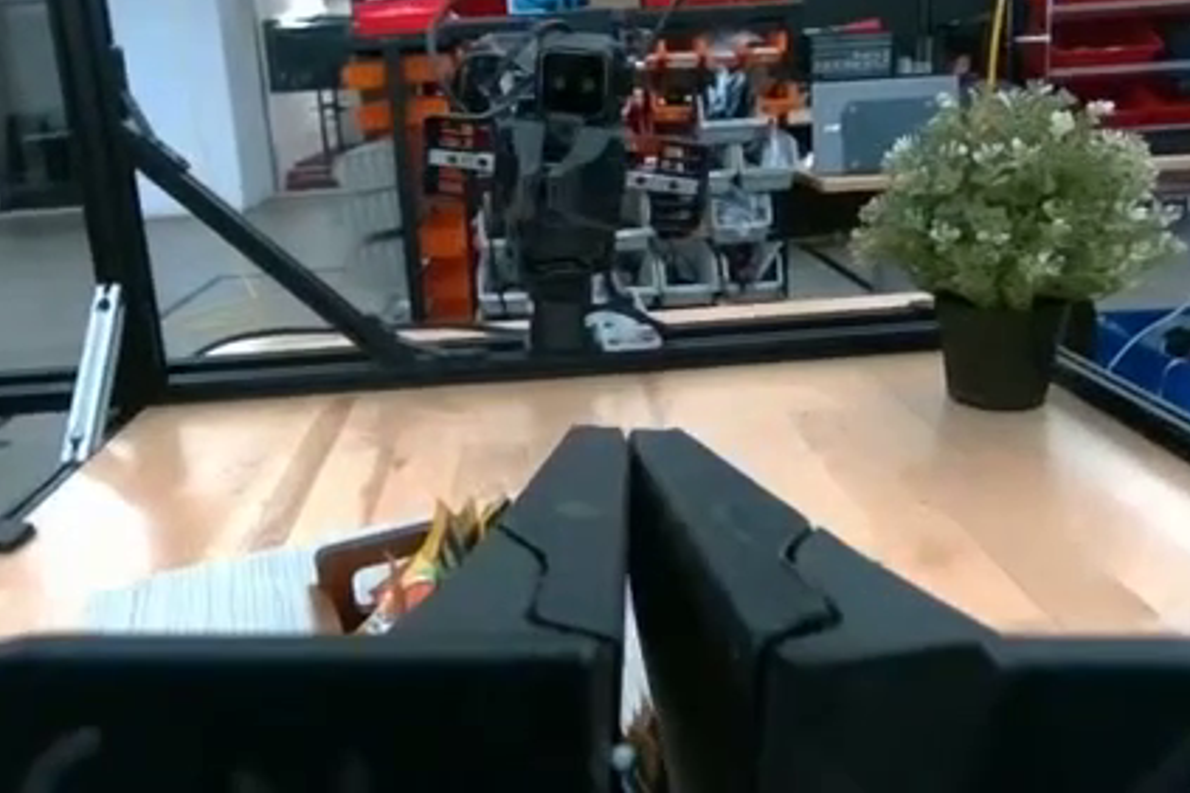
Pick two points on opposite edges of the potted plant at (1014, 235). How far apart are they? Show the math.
True size ≈ 14.8 cm
Endpoints: (915, 136), (1082, 303)
Apparent size = √((1082 - 915)² + (303 - 136)²) = 236 px
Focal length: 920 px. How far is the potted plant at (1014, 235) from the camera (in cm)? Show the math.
Depth = focal length · true size / apparent size = 920 · 14.8 / 236 = 57.7 cm
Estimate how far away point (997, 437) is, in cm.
59.6
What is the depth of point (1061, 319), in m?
0.606
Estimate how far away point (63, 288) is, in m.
3.636
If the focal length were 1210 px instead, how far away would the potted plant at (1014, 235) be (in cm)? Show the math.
Depth = focal length · true size / apparent size = 1210 · 14.8 / 236 = 75.9 cm
